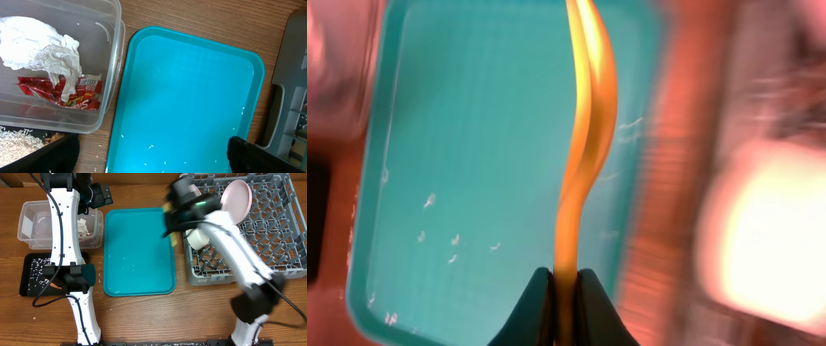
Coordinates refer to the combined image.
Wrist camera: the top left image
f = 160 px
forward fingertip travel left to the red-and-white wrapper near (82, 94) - 6.1 in.
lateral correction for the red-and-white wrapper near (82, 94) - Left.
